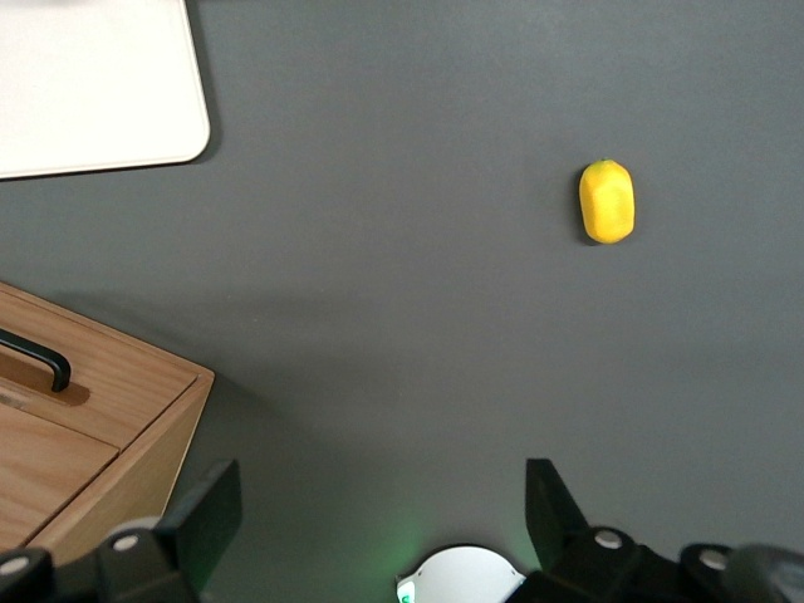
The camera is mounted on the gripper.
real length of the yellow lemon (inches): 3.2
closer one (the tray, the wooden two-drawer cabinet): wooden two-drawer cabinet
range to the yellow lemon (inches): 18.0
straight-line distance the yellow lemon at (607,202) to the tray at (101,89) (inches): 19.9
